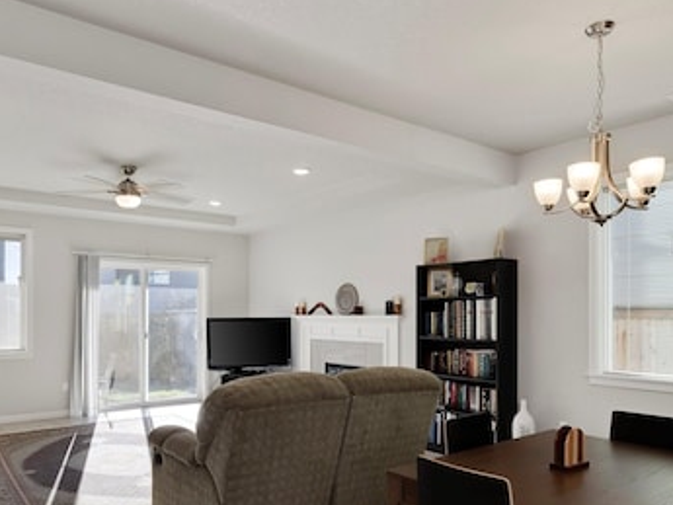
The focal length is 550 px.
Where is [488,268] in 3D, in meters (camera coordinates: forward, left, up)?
(4.77, -1.28, -0.16)

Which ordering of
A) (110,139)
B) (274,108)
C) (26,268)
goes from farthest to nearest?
(26,268), (110,139), (274,108)

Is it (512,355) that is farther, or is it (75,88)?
(512,355)

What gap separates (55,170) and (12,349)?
252 centimetres

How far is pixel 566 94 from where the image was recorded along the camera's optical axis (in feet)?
11.9

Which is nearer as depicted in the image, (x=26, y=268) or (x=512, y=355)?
(x=512, y=355)

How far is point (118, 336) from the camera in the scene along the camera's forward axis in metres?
7.16

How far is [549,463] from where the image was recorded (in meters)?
2.16

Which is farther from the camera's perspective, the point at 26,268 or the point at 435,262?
the point at 26,268

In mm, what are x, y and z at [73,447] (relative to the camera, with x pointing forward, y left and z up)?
(4923, 2514, -1859)

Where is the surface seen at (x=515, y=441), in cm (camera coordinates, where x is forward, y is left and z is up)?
(247, -81, -87)

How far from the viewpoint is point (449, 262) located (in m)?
5.26

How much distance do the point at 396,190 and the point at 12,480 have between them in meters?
4.29

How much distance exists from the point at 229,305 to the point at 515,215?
469 centimetres

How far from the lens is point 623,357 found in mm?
4175

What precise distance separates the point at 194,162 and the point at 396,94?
213cm

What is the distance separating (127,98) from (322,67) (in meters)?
1.06

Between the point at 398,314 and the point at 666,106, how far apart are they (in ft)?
9.62

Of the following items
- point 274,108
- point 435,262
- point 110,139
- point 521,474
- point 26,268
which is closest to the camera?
point 521,474

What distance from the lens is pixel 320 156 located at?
4711 millimetres

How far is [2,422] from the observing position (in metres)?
5.92

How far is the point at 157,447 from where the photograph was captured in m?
2.89

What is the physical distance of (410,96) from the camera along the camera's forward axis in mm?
3617
